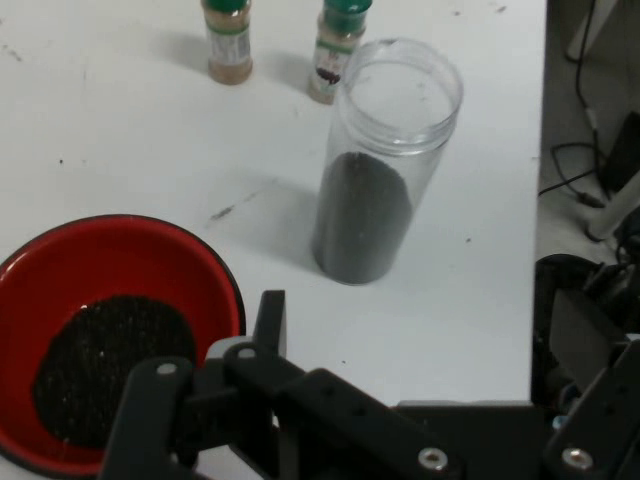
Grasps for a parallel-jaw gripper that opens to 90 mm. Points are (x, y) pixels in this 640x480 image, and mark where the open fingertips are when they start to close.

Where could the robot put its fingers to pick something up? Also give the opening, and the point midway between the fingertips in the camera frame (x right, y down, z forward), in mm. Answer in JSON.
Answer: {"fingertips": [[315, 107], [463, 151]], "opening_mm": 84, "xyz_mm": [38, -60, 332]}

